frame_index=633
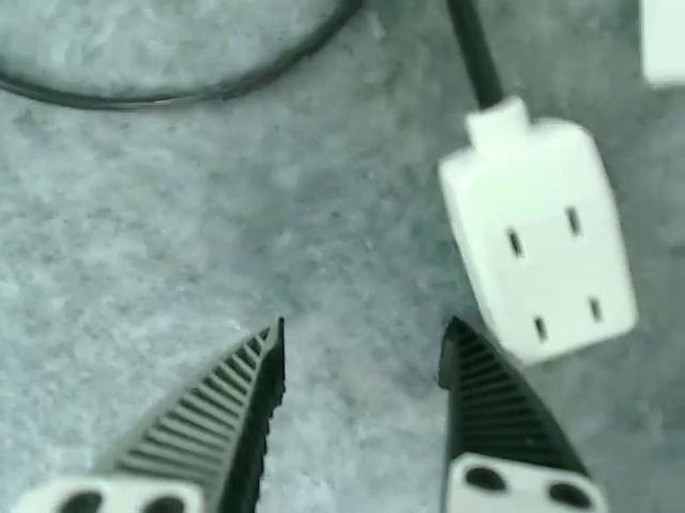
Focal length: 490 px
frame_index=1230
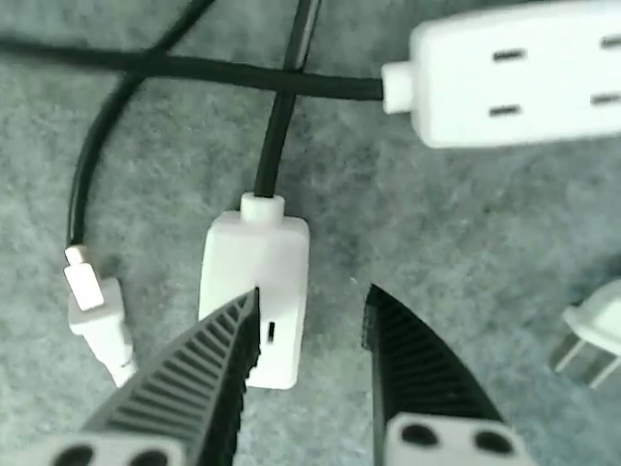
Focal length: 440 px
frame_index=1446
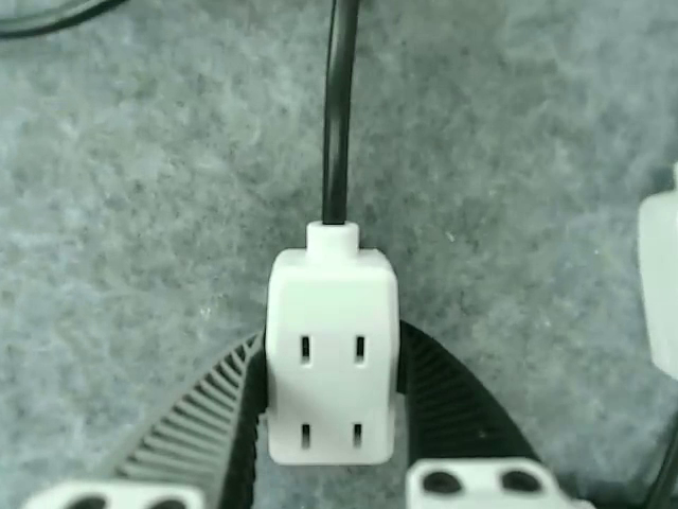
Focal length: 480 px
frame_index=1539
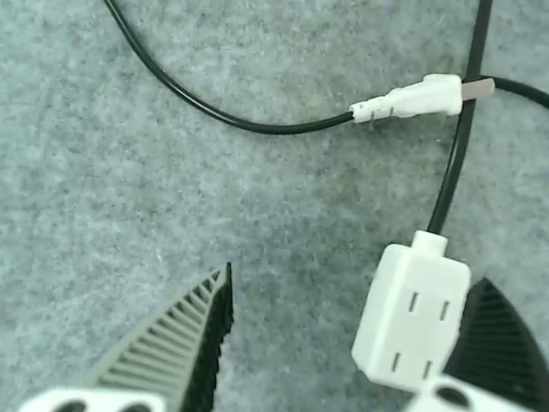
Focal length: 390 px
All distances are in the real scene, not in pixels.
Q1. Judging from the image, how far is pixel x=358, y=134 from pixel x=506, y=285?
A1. approx 9.0 cm

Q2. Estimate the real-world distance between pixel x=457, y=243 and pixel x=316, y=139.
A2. About 7.3 cm, straight-line.

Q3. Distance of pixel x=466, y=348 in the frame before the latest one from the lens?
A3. Pixel x=466, y=348 in the frame before the latest one sits about 14.3 cm away.

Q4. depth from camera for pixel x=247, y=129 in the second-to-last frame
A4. Roughly 12.1 cm.

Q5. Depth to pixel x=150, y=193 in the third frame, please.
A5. Depth: 12.5 cm.

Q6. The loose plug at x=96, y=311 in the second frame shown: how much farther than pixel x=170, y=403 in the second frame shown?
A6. The loose plug at x=96, y=311 in the second frame shown is farther by 4.4 cm.

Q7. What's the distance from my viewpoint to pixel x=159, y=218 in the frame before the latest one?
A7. It's 12.7 cm away.

